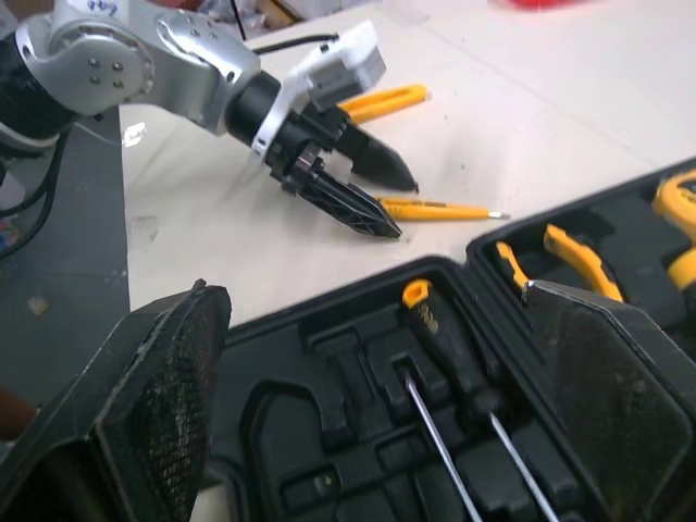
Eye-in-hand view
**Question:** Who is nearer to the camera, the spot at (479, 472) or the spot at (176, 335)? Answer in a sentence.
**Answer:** Of the two, the spot at (479, 472) and the spot at (176, 335), the one nearest the camera is the spot at (176, 335).

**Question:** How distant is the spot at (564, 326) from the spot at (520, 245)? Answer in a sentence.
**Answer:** A straight line from the spot at (520, 245) to the spot at (564, 326) would be 0.192 m long.

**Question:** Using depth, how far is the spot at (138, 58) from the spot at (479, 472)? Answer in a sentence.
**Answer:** The distance of the spot at (138, 58) from the spot at (479, 472) is about 0.285 m.

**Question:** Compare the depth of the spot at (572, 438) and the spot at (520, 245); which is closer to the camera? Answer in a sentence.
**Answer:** Between the spot at (520, 245) and the spot at (572, 438), the nearer to the camera turns out to be the spot at (572, 438).

